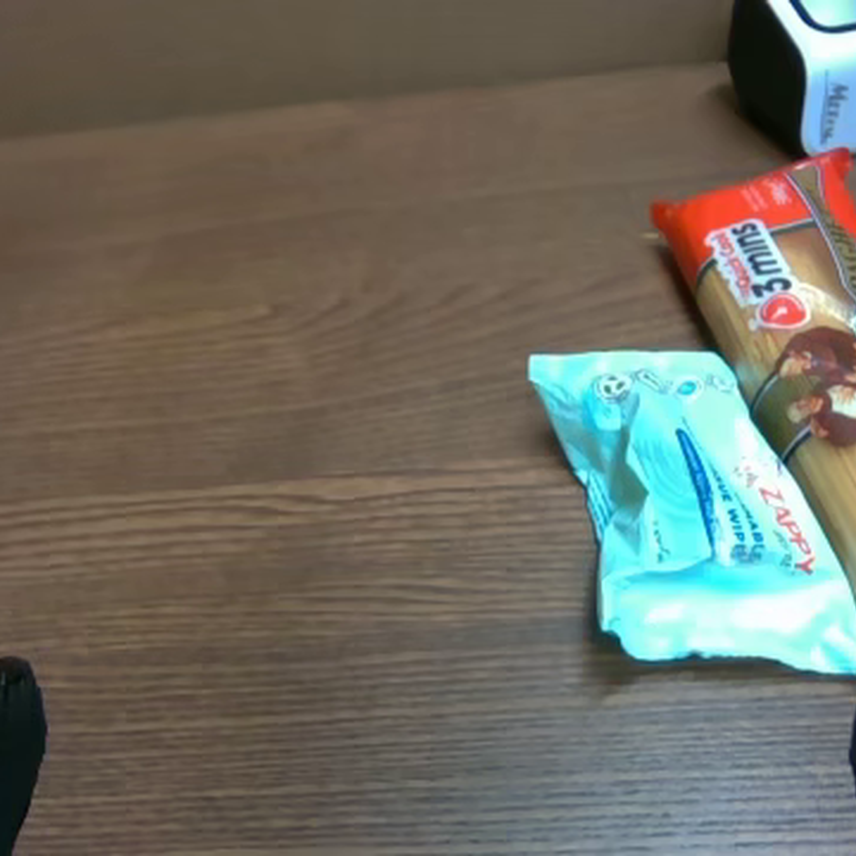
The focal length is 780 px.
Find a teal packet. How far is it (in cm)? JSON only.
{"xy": [724, 583], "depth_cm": 23.5}
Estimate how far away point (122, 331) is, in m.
0.398
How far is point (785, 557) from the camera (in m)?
0.233
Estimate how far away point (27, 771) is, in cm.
9.3
